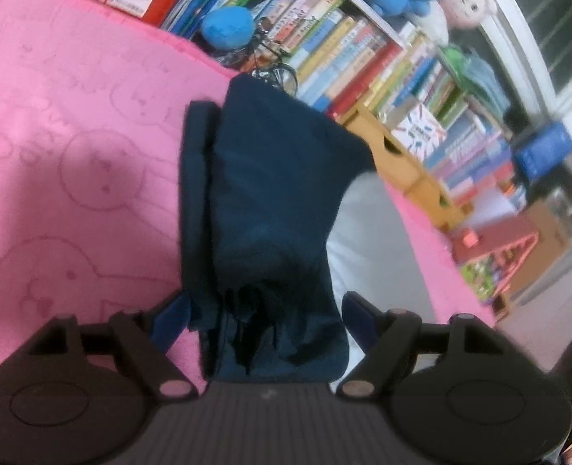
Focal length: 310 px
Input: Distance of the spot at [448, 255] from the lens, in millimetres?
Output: 668 mm
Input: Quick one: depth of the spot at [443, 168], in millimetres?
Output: 670 mm
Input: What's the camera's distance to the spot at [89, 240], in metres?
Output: 0.137 m
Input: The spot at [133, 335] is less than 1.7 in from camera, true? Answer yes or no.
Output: No
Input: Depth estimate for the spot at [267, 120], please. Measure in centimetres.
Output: 23.1 cm
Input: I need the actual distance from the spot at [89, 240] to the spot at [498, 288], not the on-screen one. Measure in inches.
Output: 33.4 in
